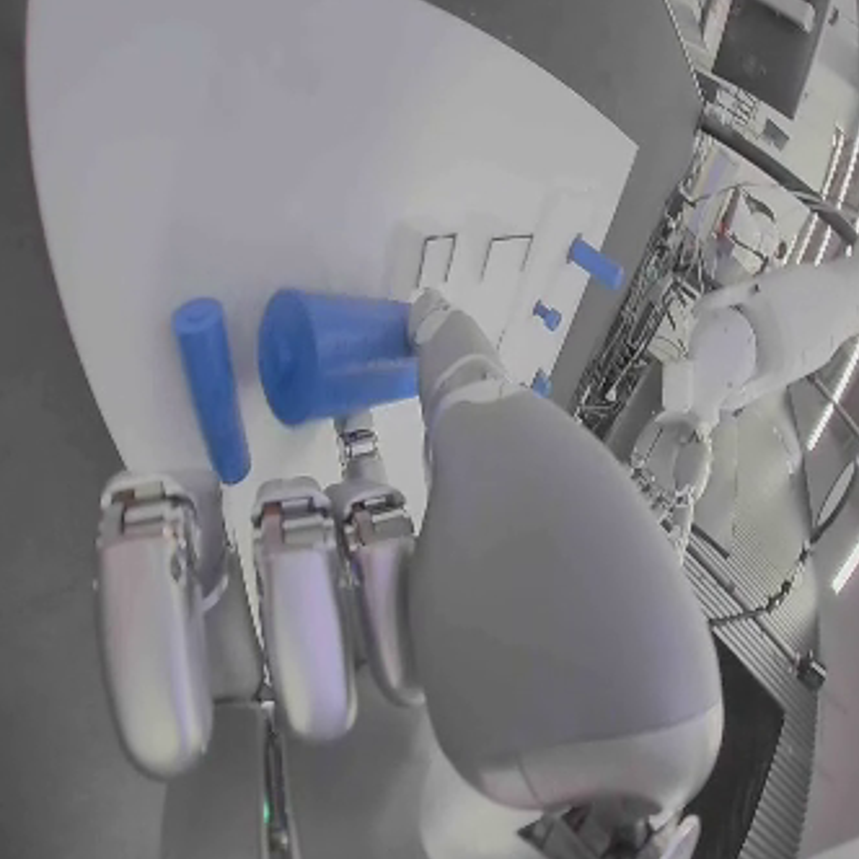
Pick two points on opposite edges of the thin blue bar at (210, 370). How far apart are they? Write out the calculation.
True size ≈ 5.1 cm
Opposite edges: (193, 300), (237, 478)
Size in the image = √((237 − 193)² + (478 − 300)²) = 183 px
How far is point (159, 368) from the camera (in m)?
0.076
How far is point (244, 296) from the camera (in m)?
0.089
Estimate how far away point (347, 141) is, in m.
0.087
